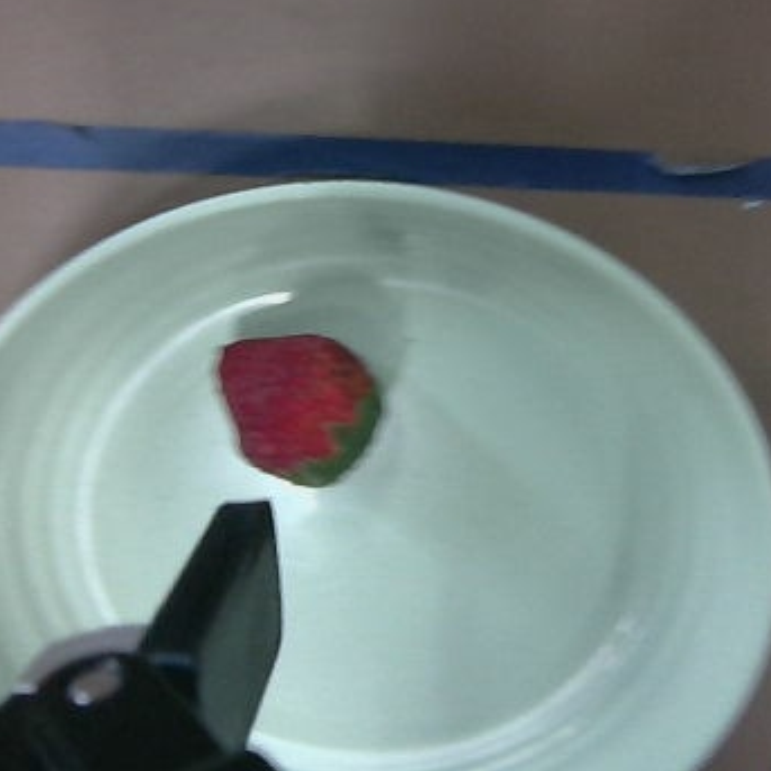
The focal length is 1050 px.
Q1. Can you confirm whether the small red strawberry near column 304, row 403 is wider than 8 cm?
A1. No

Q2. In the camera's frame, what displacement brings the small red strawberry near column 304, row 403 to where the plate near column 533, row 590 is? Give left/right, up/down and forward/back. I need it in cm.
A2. 5.0 cm right; 4.9 cm down; 2.8 cm forward

